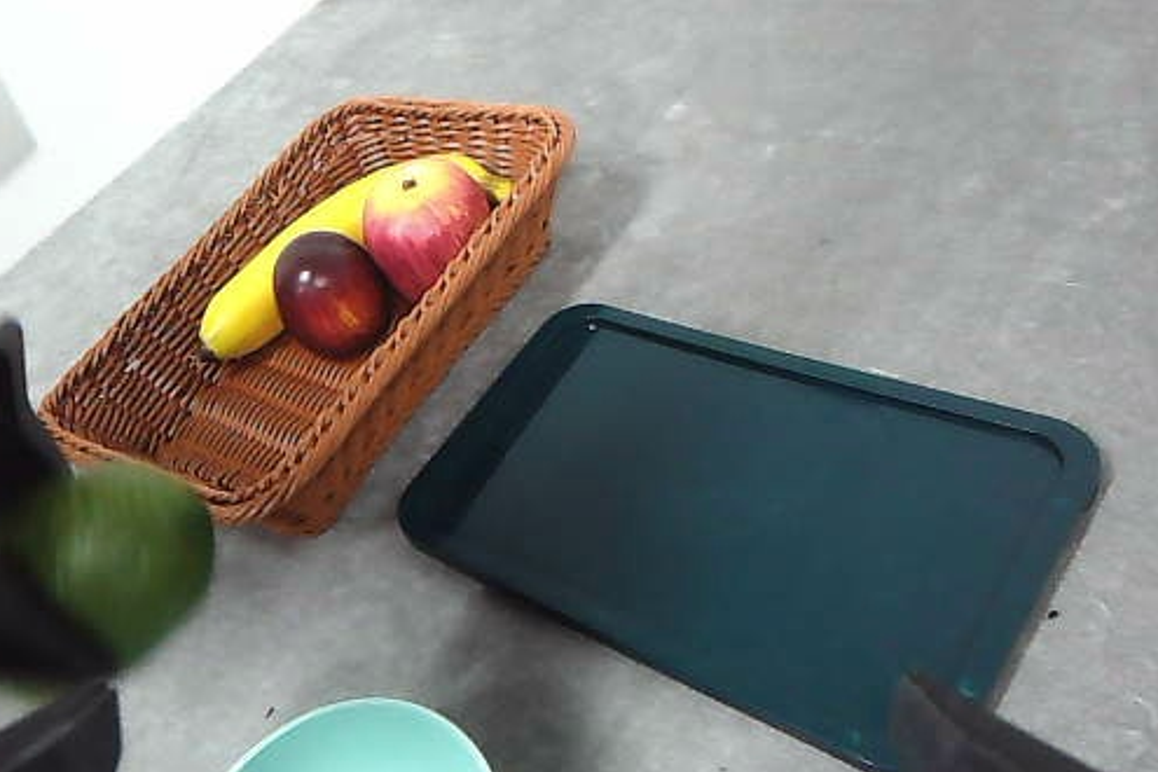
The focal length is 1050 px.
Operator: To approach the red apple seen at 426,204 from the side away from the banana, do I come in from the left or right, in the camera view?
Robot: right
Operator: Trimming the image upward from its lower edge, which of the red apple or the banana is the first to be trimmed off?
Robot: the banana
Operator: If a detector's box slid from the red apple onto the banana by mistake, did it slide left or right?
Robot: left
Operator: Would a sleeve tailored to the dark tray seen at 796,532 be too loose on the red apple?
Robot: yes
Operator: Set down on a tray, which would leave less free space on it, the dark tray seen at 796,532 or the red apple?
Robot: the dark tray
